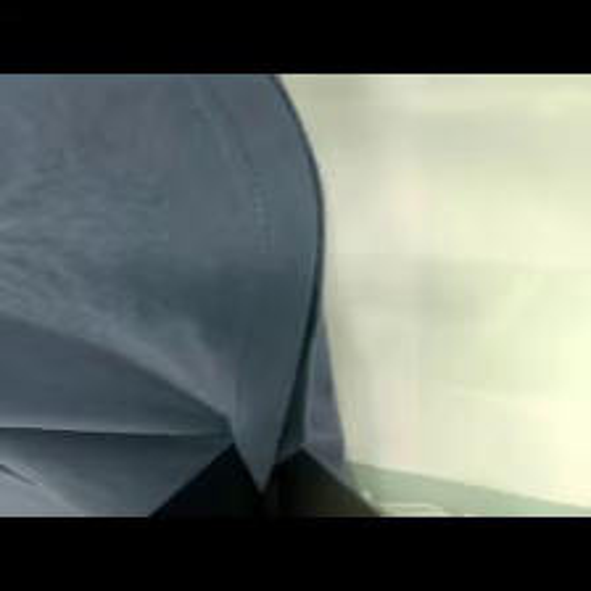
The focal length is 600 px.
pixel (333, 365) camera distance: 8 in.
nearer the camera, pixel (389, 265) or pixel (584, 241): Pixel (584, 241).
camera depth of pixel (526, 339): 7 in.
